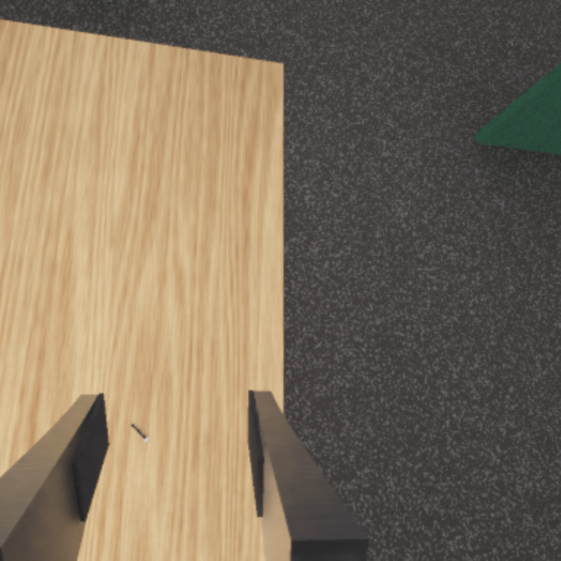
lateral correction for the point at <167, 512> ... Left
lateral correction for the point at <48, 262> ... Left
gripper advance to level with the point at <167, 512> ... 19cm
